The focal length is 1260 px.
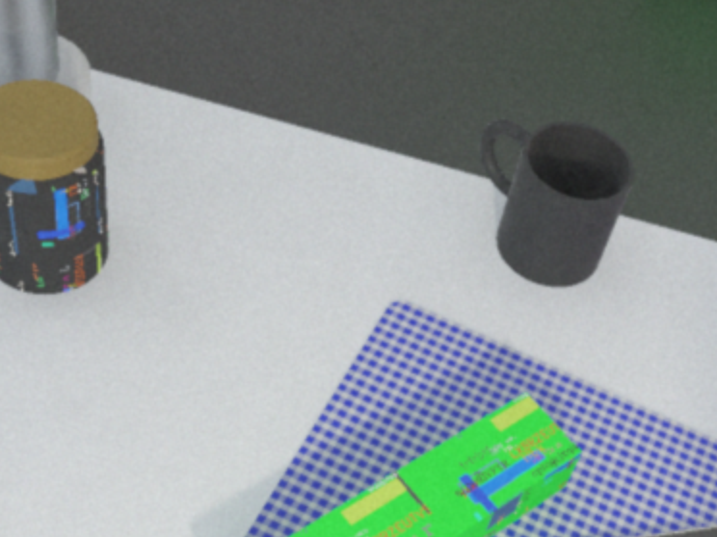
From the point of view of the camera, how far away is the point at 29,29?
0.75 metres

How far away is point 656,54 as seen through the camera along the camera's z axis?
198.7 cm

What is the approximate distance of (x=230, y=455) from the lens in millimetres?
678

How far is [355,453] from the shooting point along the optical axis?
686mm

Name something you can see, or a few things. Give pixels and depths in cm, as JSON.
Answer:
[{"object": "jar", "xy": [39, 185], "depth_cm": 66.3}]

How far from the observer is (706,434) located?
0.72 meters

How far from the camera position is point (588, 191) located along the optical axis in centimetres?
80.2

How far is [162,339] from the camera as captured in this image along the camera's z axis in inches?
28.44
